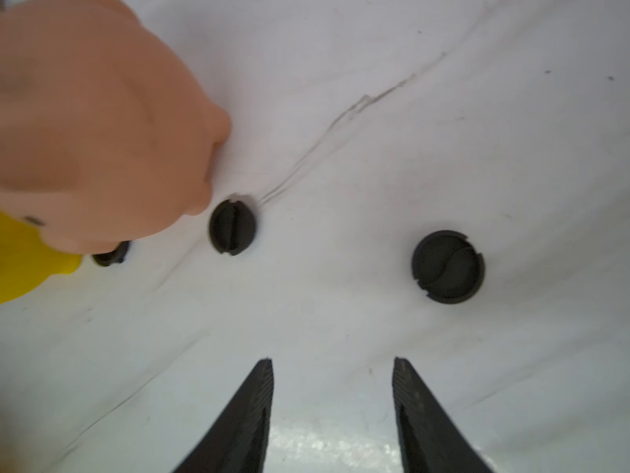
**Question:** quick check: pixel 399,397 or pixel 393,283 closer to cam?
**Answer:** pixel 399,397

**Question:** which one closer to camera, pixel 517,38 or pixel 58,197?
**Answer:** pixel 58,197

**Question:** Straight-line distance, pixel 399,397 to pixel 225,362? I need it in cm.
**Answer:** roughly 13.3 centimeters

**Question:** Is it pixel 375,113 or pixel 396,395 that's closer to the camera?
**Answer:** pixel 396,395

